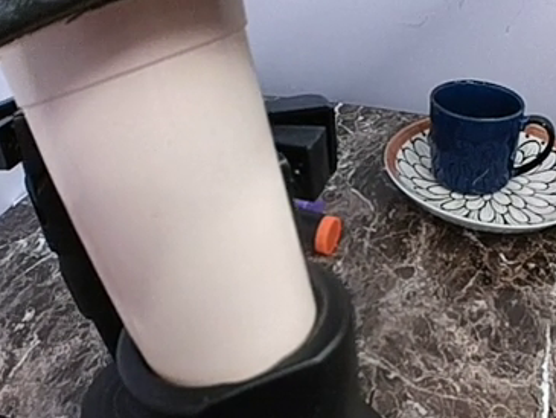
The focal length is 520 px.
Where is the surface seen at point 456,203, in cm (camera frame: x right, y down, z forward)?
(16.5, -0.7, 46.8)

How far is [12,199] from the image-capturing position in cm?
62.1

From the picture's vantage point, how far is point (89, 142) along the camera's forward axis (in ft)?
0.215

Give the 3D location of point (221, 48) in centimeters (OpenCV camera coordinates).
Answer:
(-0.8, -2.1, 6.7)

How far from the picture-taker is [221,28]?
66mm

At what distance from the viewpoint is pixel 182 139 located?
6.7cm

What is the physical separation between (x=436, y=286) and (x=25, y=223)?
44.2 centimetres

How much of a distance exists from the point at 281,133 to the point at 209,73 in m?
0.090

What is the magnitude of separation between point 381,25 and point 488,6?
0.148m

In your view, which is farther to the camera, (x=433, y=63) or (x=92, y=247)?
(x=433, y=63)

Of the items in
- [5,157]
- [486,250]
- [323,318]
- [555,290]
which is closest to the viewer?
[323,318]

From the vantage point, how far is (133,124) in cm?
6.4

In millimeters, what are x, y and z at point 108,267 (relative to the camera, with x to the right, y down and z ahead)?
(-26, 9, 78)

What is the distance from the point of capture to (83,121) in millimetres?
64

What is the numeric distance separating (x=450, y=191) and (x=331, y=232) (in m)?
0.136

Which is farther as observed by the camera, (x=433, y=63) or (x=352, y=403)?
(x=433, y=63)

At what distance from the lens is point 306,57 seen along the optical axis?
757mm

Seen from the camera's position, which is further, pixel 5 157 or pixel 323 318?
pixel 5 157

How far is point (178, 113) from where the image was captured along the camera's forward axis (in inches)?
2.57

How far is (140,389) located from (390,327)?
12.11 inches

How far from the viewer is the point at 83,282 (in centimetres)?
24.6

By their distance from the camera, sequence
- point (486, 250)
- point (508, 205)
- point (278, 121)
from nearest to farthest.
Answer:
1. point (278, 121)
2. point (486, 250)
3. point (508, 205)

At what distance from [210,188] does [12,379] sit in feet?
1.270
